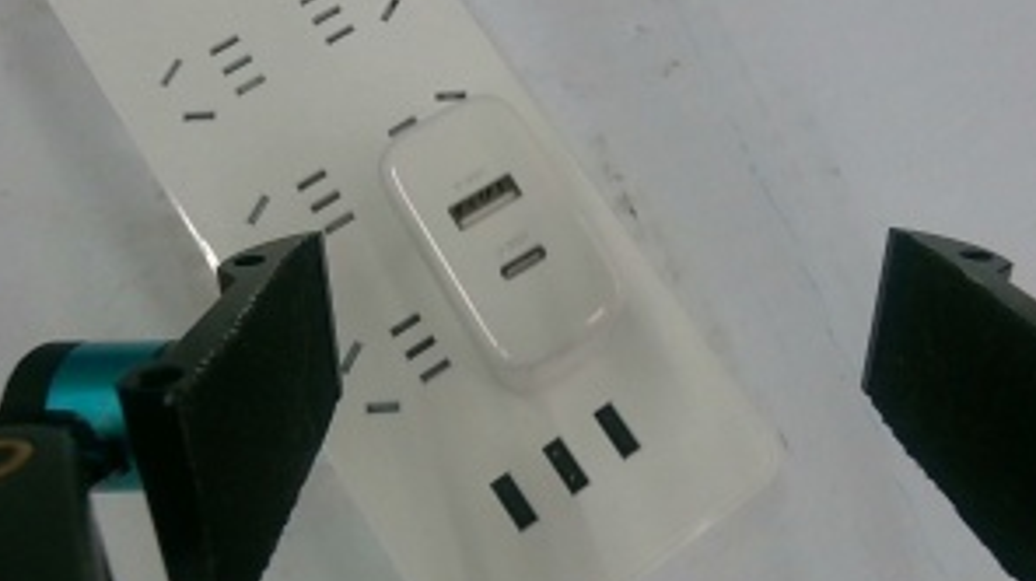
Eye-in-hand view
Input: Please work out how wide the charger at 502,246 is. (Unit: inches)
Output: Approximately 1.5 in.
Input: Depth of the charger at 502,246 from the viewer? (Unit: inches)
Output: Approximately 7.1 in.
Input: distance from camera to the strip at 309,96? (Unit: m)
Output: Approximately 0.185 m.
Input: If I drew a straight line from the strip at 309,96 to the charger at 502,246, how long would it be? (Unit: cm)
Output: Approximately 6.1 cm.
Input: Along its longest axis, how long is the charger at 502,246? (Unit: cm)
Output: Approximately 6.5 cm.
